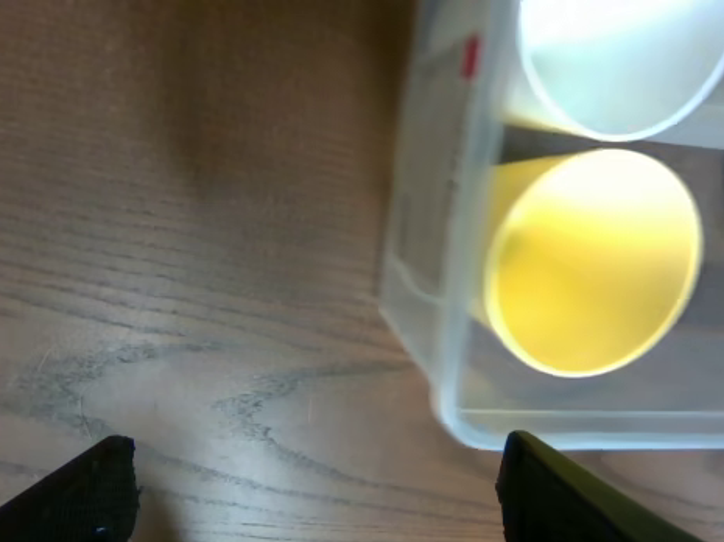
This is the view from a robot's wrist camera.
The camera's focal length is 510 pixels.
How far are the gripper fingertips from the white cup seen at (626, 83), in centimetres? 15.3 centimeters
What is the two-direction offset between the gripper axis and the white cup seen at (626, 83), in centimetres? right by 10.1 centimeters and up by 5.9 centimeters
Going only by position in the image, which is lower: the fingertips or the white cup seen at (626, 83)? the fingertips
